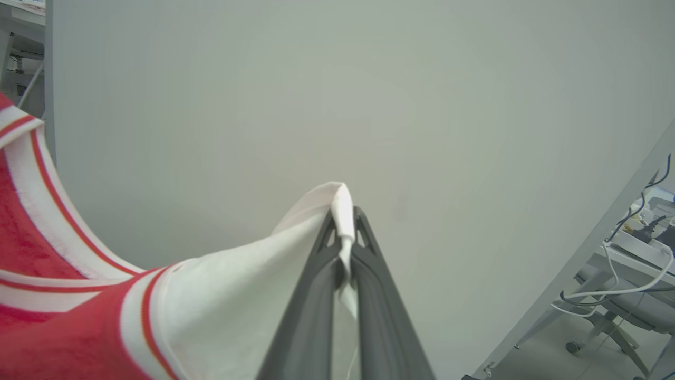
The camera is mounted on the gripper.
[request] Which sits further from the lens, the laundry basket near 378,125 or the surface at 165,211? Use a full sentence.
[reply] I don't see a laundry basket.
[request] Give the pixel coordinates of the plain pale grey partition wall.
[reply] 422,105
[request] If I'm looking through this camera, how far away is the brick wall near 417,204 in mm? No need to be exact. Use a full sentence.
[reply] I can't find the brick wall in this picture.
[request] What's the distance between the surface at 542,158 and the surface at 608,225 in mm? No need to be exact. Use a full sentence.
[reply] In the real scene, the surface at 542,158 and the surface at 608,225 are separated by 147 millimetres, point to point.
